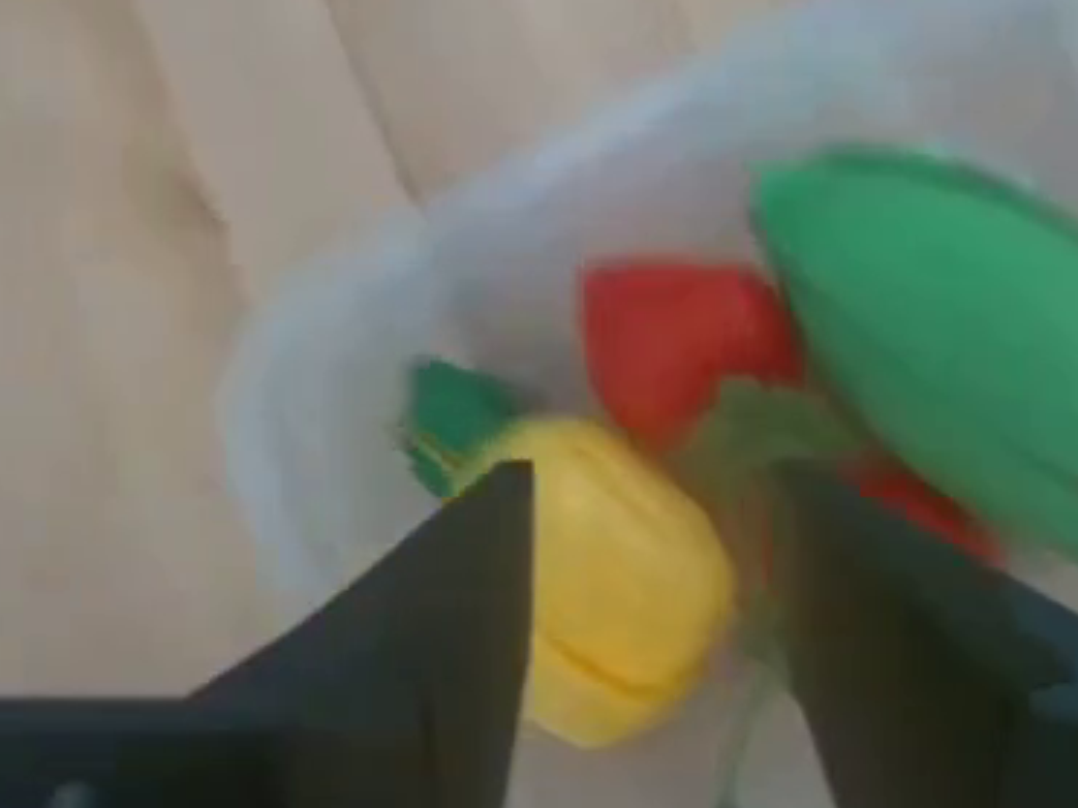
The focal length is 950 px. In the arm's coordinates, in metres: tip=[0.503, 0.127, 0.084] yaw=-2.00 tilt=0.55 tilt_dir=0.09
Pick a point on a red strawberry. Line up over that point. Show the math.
Red strawberry: at (687, 338)
Where the gripper would land: (723, 473)
Gap right in the image ≈ -0.007 m
Gap up in the image ≈ 0.022 m
Image right, in the arm's axes = (cos(yaw), sin(yaw)) = (cos(-2.00), sin(-2.00)) = (-0.416, -0.909)
Image up, in the arm's axes = (-sin(yaw), cos(yaw)) = (0.909, -0.416)
Move = gap right * image right + gap up * image up = -0.007 * (-0.416, -0.909) + 0.022 * (0.909, -0.416) = (0.023, -0.003) m
New position = tip + move = (0.503, 0.127) + (0.023, -0.003) = (0.526, 0.124) m
Distance to move = sqrt(0.023^2 + (-0.003)^2) = 0.023 m
Lined up already (within 0.02 m)? 0.023 >= 0.02, so no
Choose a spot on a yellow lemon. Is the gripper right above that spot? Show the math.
Yellow lemon: at (597, 571)
Where the gripper would land: (723, 473)
Gap right in the image ≈ -0.020 m
Gap up in the image ≈ -0.016 m
Image right, in the arm's axes = (cos(yaw), sin(yaw)) = (cos(-2.00), sin(-2.00)) = (-0.416, -0.909)
Image up, in the arm's axes = (-sin(yaw), cos(yaw)) = (0.909, -0.416)
Move = gap right * image right + gap up * image up = -0.020 * (-0.416, -0.909) + (-0.016) * (0.909, -0.416) = (-0.006, 0.025) m
New position = tip + move = (0.503, 0.127) + (-0.006, 0.025) = (0.497, 0.152) m
Distance to move = sqrt((-0.006)^2 + 0.025^2) = 0.026 m
Lined up (within 0.02 m)? 0.026 >= 0.02, so no
